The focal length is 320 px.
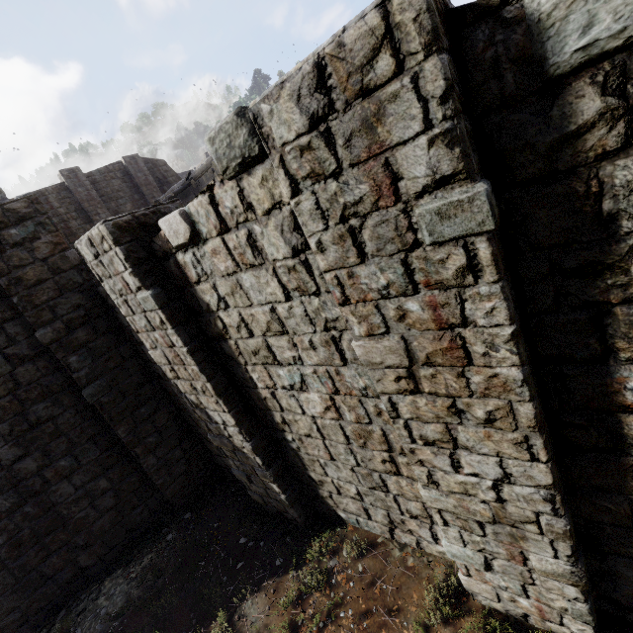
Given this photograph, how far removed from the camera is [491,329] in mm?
2215

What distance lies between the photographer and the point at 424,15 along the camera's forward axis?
157 cm

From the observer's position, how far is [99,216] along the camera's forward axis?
23.1m

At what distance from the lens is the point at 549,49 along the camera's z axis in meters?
1.66

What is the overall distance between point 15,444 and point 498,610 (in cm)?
862

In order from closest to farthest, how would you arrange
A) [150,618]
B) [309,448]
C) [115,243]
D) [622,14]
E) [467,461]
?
[622,14], [467,461], [115,243], [309,448], [150,618]

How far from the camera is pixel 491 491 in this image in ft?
9.93

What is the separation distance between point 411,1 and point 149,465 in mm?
8905

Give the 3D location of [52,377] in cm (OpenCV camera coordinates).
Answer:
(-543, 125, 652)

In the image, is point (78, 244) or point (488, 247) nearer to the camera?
point (488, 247)

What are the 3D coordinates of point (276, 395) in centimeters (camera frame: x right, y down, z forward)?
(-62, 122, 491)

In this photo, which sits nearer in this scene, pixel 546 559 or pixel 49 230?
pixel 546 559

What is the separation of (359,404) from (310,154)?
2911 mm

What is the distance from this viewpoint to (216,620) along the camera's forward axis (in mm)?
5344

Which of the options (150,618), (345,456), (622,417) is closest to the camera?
(622,417)

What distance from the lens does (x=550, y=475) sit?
2602mm

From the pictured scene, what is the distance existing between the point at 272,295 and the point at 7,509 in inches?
285

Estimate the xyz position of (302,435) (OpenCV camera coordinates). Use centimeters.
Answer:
(-23, 194, 516)

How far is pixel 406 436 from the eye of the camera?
10.6 ft

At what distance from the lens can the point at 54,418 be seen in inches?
259

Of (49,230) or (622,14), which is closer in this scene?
(622,14)

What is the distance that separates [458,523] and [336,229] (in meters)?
3.50

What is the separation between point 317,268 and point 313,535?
5475 millimetres
